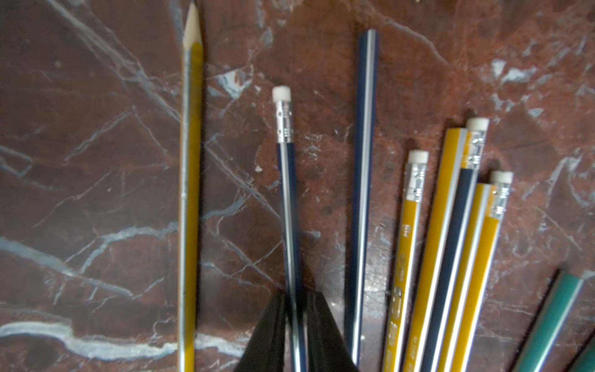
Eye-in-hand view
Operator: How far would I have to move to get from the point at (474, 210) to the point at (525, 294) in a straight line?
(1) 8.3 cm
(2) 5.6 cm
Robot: (2)
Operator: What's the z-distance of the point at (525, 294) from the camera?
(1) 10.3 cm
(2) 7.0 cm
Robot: (1)
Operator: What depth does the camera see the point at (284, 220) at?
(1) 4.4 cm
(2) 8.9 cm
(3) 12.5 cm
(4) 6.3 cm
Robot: (2)
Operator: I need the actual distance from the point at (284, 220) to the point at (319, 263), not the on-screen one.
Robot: 2.6 cm
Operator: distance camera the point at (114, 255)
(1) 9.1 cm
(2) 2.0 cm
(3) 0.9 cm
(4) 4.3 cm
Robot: (1)
